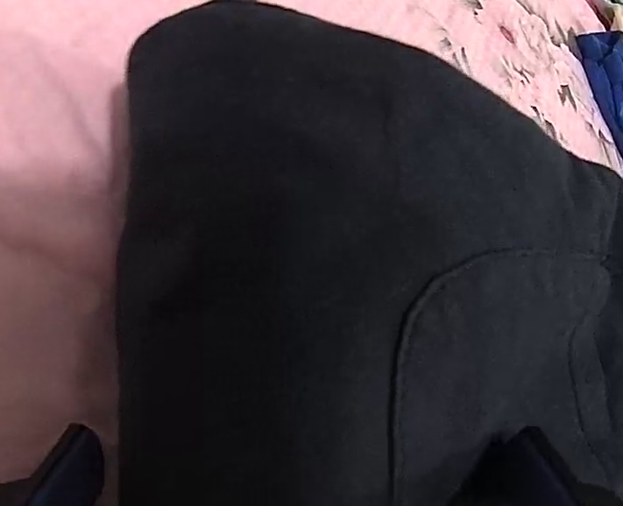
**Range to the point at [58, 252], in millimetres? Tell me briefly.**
The point at [58, 252] sits 125 mm from the camera.

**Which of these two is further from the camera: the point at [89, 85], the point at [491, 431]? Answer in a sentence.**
Of the two, the point at [89, 85] and the point at [491, 431], the farther is the point at [89, 85].

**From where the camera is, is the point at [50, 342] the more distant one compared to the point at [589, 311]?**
No.

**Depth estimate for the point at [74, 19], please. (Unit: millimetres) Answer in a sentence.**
In this image, the depth of the point at [74, 19] is roughly 158 mm.

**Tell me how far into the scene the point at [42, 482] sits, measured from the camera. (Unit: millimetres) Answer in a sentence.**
The photo places the point at [42, 482] at a depth of 82 mm.

